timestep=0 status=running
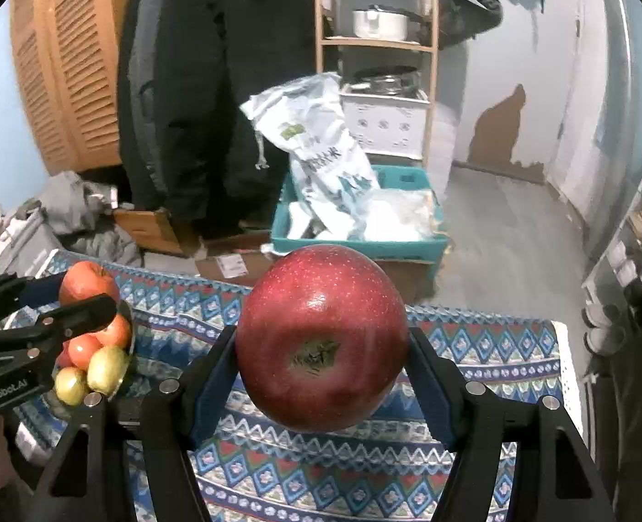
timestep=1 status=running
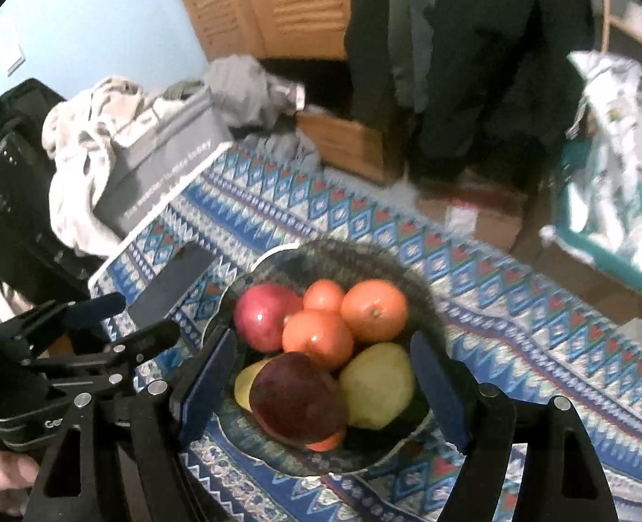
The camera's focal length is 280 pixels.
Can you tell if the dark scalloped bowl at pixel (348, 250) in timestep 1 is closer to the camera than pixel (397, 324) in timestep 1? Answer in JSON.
{"estimate": false}
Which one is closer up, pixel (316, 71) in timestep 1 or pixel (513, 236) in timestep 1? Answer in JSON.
{"estimate": "pixel (513, 236) in timestep 1"}
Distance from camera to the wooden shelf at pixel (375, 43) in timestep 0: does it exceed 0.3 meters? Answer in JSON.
{"estimate": true}
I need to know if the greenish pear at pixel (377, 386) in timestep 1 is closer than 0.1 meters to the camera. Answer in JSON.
{"estimate": false}
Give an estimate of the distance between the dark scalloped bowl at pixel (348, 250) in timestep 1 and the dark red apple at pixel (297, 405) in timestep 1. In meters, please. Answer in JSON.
{"estimate_m": 0.217}
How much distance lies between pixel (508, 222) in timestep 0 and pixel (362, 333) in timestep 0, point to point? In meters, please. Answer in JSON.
{"estimate_m": 1.347}
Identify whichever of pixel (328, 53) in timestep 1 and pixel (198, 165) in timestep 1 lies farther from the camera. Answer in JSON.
{"estimate": "pixel (328, 53) in timestep 1"}
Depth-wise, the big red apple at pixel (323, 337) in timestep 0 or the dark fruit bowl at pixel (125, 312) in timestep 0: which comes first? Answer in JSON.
{"estimate": "big red apple"}
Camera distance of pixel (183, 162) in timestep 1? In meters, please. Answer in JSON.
{"estimate_m": 0.492}
